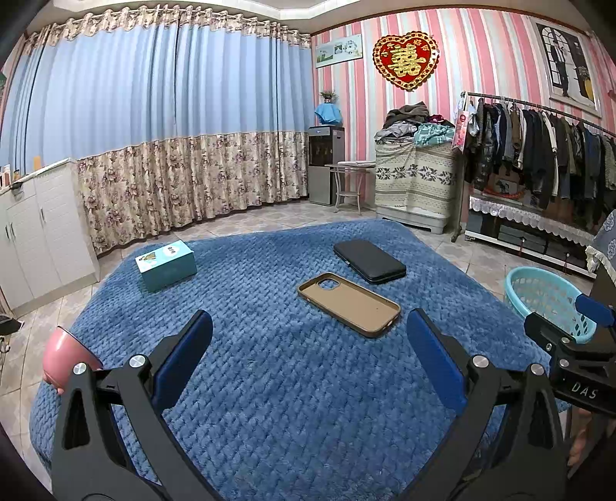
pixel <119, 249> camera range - 1782 millimetres
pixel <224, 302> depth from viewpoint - 336 millimetres
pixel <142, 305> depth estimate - 309 millimetres
